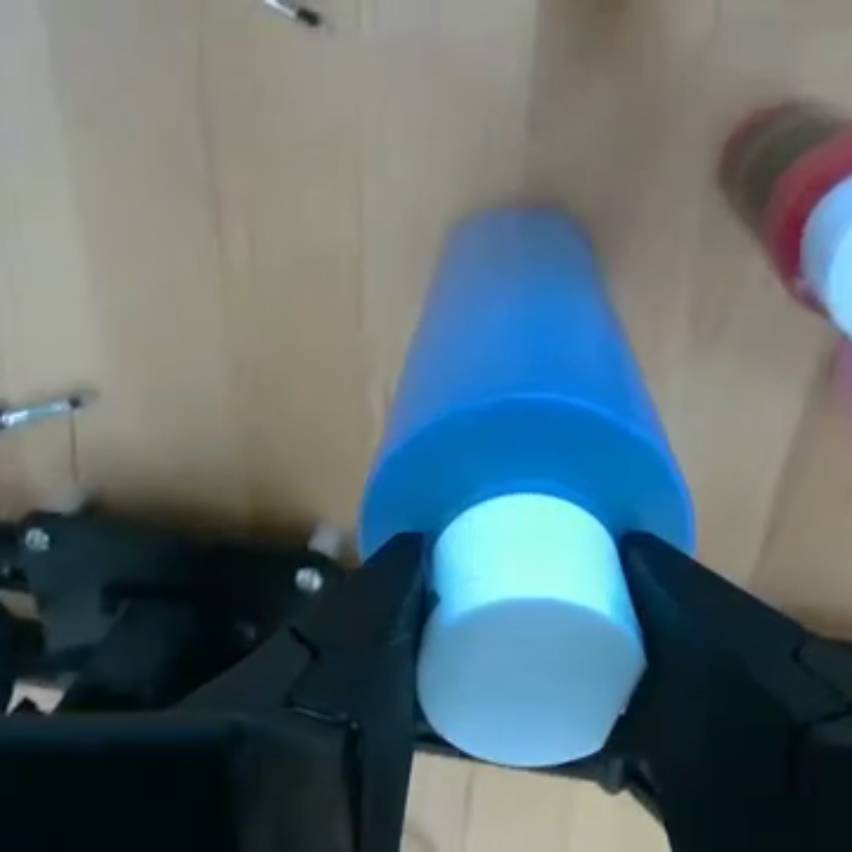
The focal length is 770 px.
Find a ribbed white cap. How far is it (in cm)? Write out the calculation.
Position in the image: (531, 654)
Opposite edges: (518, 766), (553, 498)
Size in pixels = sqrt((553 - 518)^2 + (766 - 498)^2) = 270 px
Real size: about 3.3 cm
Depth = focal length * real size / size in pixels = 770 * 3.3 / 270 = 9.4 cm
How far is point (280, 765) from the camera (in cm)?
4.3
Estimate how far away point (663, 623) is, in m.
0.085
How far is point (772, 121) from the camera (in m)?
0.181
